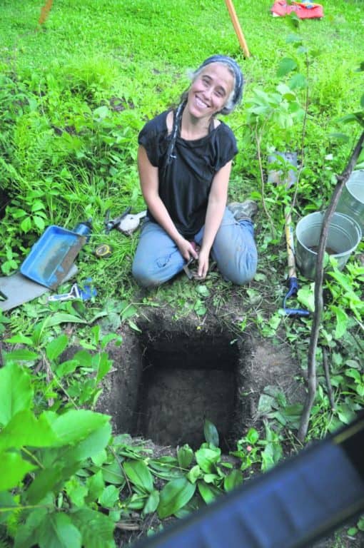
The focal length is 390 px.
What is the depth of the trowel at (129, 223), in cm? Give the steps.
Edges: (145, 210), (128, 235)
Physical size ~ 19.4 cm
Size in the image = sqrt((145 - 128)**2 + (235 - 210)**2) = 30 px
Distance = focal length * physical size / size in the image = 390 * 19.4 / 30 = 252.2 cm
